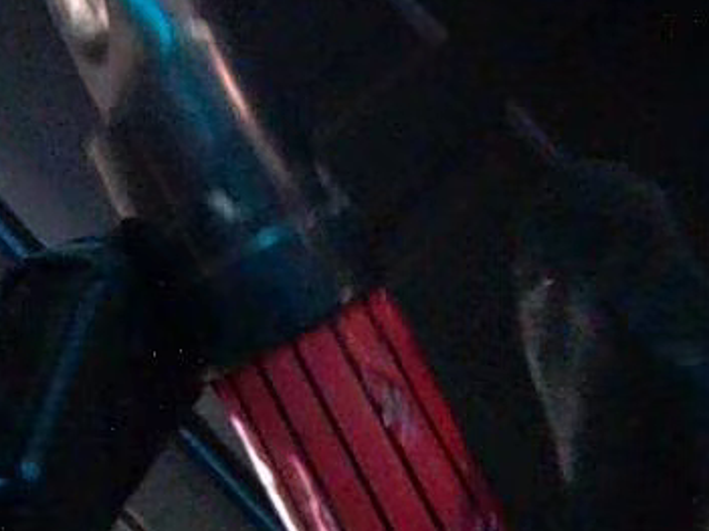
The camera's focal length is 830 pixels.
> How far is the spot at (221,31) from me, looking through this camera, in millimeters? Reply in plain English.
From where the picture was taken, the spot at (221,31) is about 79 mm away.
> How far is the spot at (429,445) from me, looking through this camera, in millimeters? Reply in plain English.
From where the picture was taken, the spot at (429,445) is about 84 mm away.
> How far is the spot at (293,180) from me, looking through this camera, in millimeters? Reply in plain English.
From where the picture was taken, the spot at (293,180) is about 77 mm away.
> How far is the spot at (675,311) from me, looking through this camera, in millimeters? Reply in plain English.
From where the picture was taken, the spot at (675,311) is about 73 mm away.
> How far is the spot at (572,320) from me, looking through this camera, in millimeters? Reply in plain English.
From where the picture was taken, the spot at (572,320) is about 78 mm away.
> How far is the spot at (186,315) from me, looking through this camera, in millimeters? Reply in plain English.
From where the picture was taken, the spot at (186,315) is about 84 mm away.
